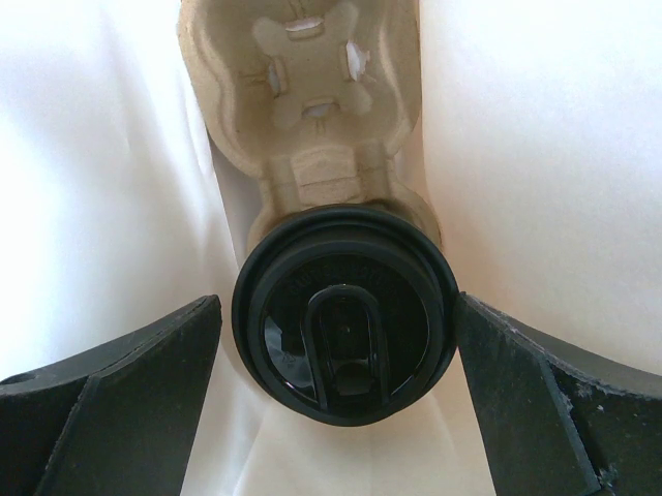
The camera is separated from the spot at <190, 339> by 0.120m.
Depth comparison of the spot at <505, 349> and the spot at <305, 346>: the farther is the spot at <305, 346>.
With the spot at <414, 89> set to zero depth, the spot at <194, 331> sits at -0.038m.
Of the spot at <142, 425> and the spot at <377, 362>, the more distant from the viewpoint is the spot at <377, 362>.
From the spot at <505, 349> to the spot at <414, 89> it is 0.108m.
